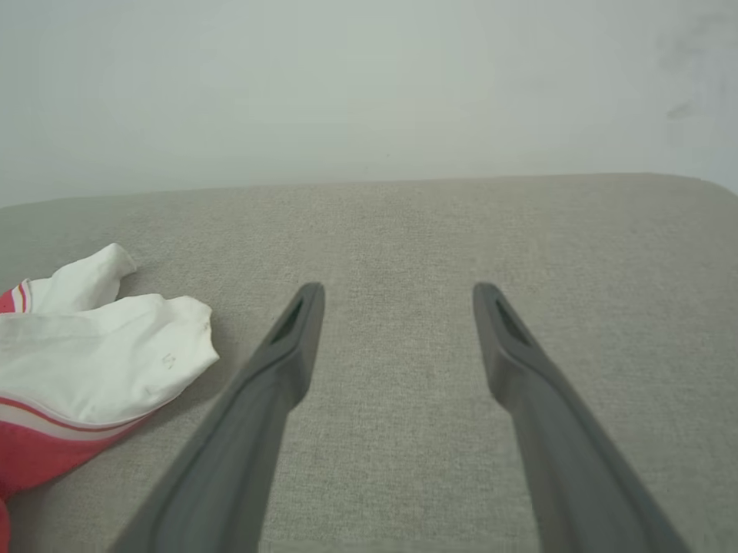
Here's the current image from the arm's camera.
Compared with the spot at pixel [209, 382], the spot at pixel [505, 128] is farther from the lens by 0.297 m.
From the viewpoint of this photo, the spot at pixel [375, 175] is 0.633 m away.
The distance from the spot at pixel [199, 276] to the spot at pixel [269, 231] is 0.081 m.
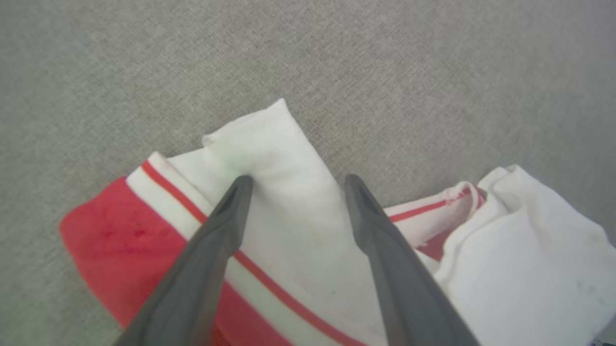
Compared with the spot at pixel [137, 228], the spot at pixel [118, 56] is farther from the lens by 0.026 m.
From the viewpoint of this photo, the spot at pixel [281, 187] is 0.106 m away.
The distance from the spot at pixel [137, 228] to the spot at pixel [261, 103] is 0.079 m.
